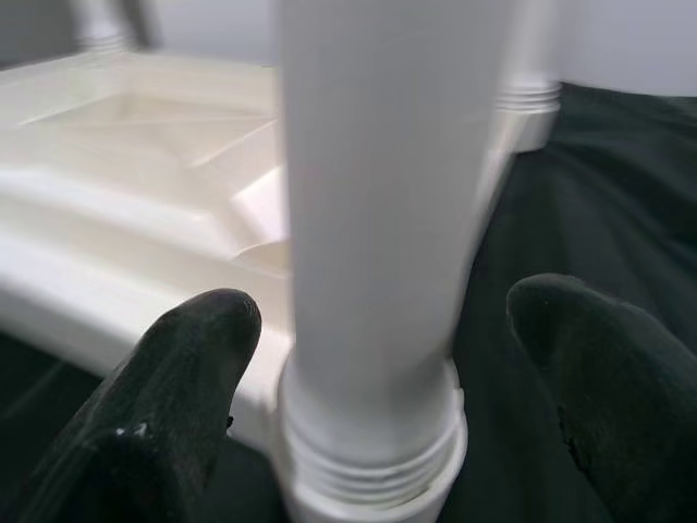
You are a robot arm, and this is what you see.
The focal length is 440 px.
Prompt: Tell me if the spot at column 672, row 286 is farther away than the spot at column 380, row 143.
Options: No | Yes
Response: Yes

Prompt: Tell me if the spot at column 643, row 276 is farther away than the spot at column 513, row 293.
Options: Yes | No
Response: Yes

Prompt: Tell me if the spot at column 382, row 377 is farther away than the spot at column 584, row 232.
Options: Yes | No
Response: No

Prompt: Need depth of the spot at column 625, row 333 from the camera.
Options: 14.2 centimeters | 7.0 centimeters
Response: 7.0 centimeters

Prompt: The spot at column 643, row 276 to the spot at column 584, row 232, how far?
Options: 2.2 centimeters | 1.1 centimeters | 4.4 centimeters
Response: 4.4 centimeters

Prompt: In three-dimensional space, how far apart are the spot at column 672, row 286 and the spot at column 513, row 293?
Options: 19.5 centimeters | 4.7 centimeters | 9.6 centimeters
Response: 19.5 centimeters

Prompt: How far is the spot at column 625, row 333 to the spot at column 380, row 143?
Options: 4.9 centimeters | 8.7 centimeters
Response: 4.9 centimeters

